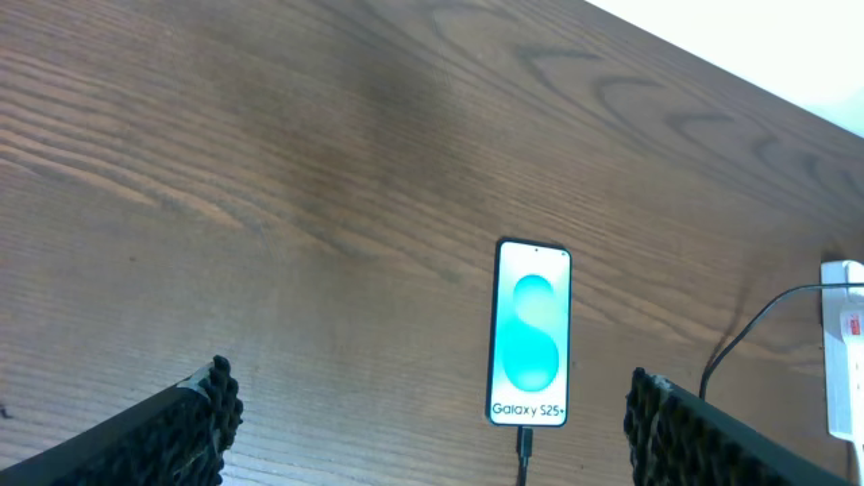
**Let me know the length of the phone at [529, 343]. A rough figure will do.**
0.16 meters.

